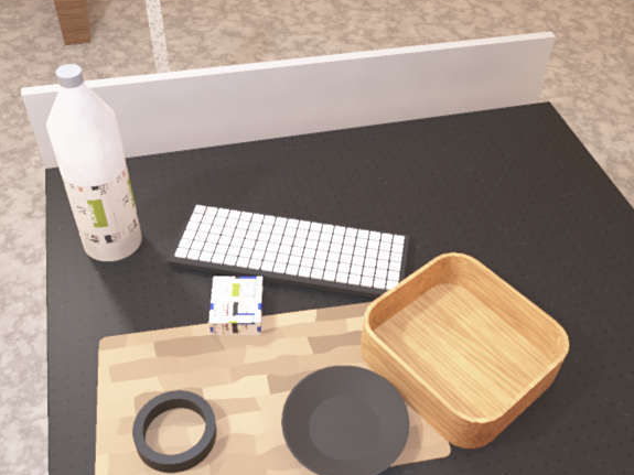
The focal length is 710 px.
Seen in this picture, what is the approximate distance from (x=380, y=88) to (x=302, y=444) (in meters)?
0.743

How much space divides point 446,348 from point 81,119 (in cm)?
57.9

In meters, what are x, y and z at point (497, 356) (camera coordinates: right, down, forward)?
(0.255, 0.168, 0.997)

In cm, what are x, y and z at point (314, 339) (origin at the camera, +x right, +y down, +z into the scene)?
(-0.3, 14.5, 101.3)

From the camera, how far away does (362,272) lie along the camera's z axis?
3.550 feet

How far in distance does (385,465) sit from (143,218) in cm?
56.5

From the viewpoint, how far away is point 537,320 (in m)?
0.983

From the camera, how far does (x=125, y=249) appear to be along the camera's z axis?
1100 millimetres

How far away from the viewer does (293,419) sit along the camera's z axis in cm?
91.1

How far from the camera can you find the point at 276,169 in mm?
1261

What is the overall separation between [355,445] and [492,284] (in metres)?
0.309

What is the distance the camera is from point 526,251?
45.01 inches

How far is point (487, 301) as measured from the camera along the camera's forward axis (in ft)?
3.448

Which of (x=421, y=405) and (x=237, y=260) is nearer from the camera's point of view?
(x=421, y=405)

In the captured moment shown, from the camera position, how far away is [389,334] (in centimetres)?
101.9
